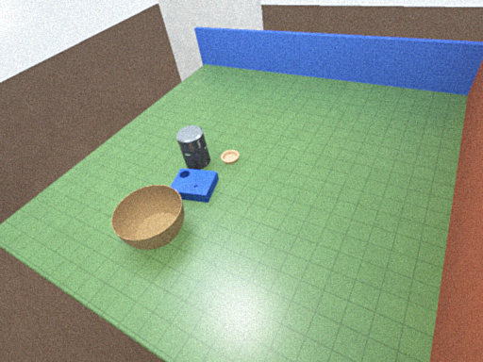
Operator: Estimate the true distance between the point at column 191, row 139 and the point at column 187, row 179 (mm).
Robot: approximately 106 mm
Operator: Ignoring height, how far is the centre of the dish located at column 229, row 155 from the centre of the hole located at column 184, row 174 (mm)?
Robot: approximately 142 mm
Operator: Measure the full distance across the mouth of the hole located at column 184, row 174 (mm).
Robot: approximately 29 mm
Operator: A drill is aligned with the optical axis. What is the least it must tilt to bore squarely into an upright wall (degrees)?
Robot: approximately 44 deg
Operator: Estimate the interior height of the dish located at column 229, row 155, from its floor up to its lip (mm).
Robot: approximately 10 mm
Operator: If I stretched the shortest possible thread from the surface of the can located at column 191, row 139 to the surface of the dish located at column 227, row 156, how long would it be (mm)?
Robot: approximately 33 mm
